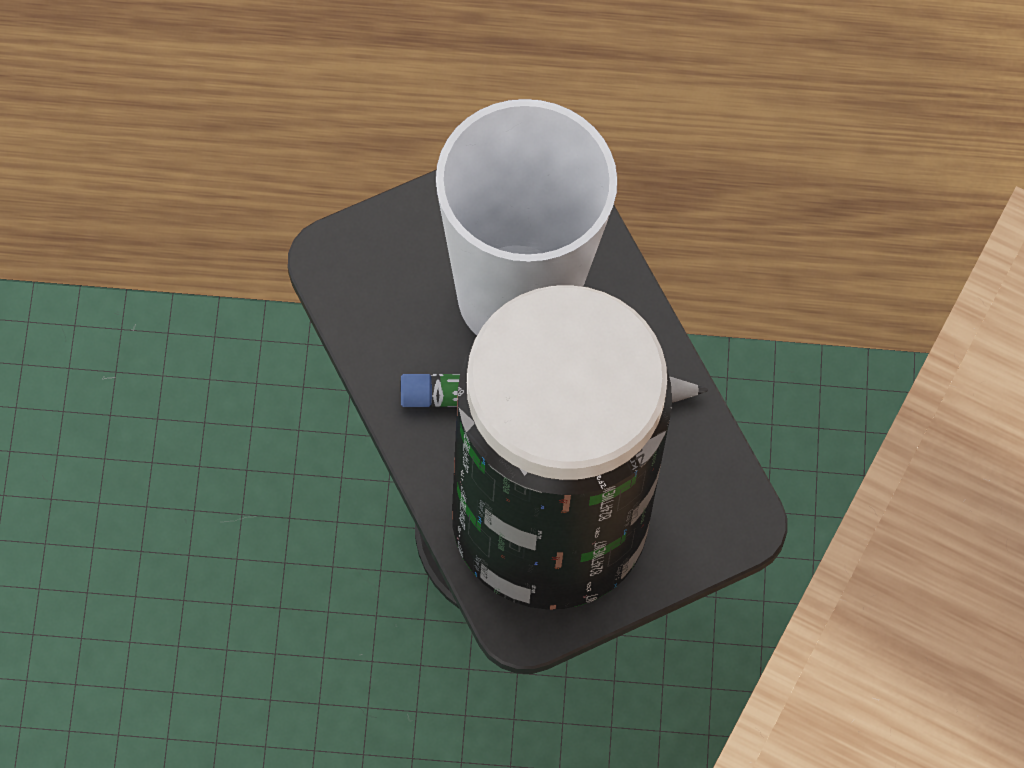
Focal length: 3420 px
(1) Need to know if pixel (49, 271) is further from the camera than the cup at (522, 202).
Solution: Yes
(2) Does the jar at (558, 446) lie beyond 0.84 m of the camera?
Solution: Yes
(3) I need the actual distance from the jar at (558, 446) to the cup at (522, 202), not the on-screen one. (in meters) A rough figure will do.
Solution: 0.2 m
(4) Report the depth value at pixel (591, 113). (in meters) A rough figure will do.
Solution: 2.4 m
(5) How do pixel (130, 411) and pixel (765, 288) compare, which is closer to the camera?
Solution: Pixel (130, 411)
(6) Where along the depth axis is pixel (957, 289), counting from the camera? (in meters) A rough figure will do.
Solution: 2.4 m
(7) Say the depth of pixel (427, 522). (in meters) A rough figure will do.
Solution: 1.4 m
(8) camera to pixel (346, 182) distance pls
(in meters) A rough figure will do.
Solution: 2.4 m
